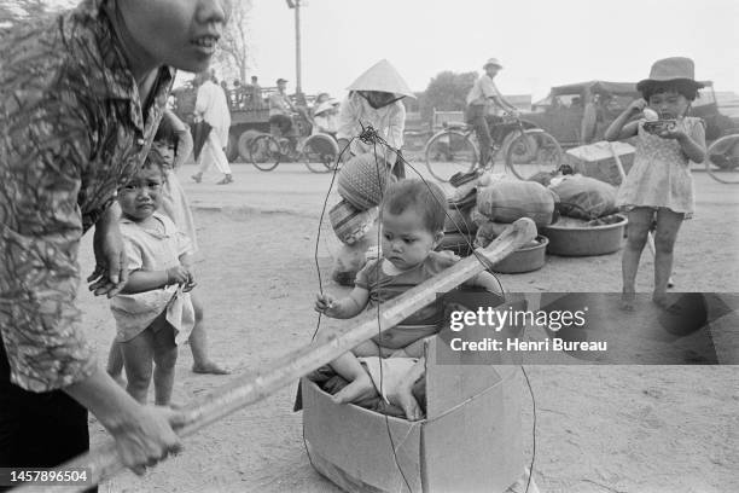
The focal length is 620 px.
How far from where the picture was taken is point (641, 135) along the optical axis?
3.49m

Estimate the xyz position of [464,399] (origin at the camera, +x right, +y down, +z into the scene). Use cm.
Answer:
(28, 45, 184)

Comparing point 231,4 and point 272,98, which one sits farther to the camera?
point 272,98

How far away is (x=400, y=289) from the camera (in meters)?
2.20

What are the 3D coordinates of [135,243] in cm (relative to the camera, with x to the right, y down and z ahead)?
(-86, -1, 227)

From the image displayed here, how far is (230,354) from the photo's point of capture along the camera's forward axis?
122 inches

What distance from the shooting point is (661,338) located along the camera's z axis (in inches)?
123

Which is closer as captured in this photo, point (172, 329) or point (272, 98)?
point (172, 329)

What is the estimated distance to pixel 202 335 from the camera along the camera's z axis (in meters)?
2.87

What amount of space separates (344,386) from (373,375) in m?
0.11

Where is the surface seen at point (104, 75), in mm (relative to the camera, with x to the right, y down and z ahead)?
(-419, -270, 976)

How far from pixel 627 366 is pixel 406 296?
1.54 m

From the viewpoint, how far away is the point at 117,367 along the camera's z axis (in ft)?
8.79

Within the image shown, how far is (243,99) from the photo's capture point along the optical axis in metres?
15.8

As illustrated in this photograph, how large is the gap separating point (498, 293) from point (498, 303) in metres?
0.05

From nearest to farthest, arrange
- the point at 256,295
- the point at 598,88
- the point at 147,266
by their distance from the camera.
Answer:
the point at 147,266 → the point at 256,295 → the point at 598,88

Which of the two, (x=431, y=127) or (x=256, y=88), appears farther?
(x=431, y=127)

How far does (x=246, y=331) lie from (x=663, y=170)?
2.46 m

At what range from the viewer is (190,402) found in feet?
4.08

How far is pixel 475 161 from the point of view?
357 inches

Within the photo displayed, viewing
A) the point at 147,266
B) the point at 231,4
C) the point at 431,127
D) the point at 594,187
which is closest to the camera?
the point at 231,4

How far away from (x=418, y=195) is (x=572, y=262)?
2.83m

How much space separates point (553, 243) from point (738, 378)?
212 centimetres
